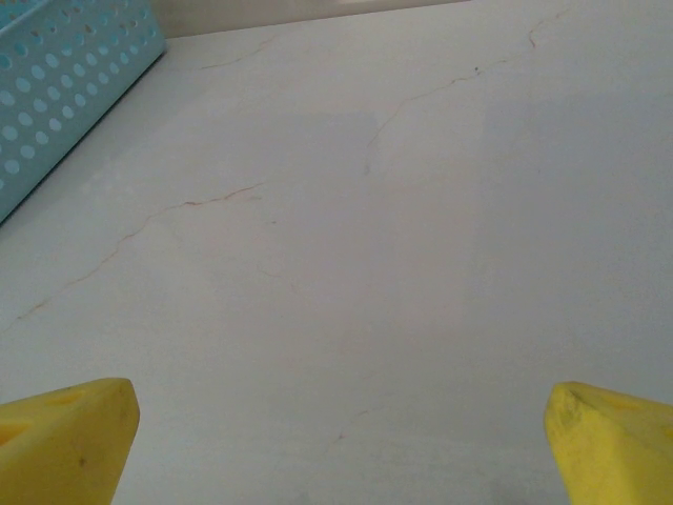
Operator: closest to cam between the point at (434, 457) and the point at (168, 235)?
Robot: the point at (434, 457)
Operator: depth of the point at (267, 56)
Use inches.
Robot: 13.5 in
Operator: how far is it the point at (274, 387) to the point at (246, 416)
Use inches.
Robot: 0.6 in
Operator: Is the point at (638, 402) more distant from the camera than 7 in?
Robot: nope
Operator: How far back from the lens is the point at (246, 416), in inches?
Robot: 6.3 in
Operator: What depth would a depth sensor at the camera report for the point at (54, 431), in inches?
Robot: 2.7 in
Operator: distance camera the point at (274, 387)
Use inches.
Robot: 6.5 in
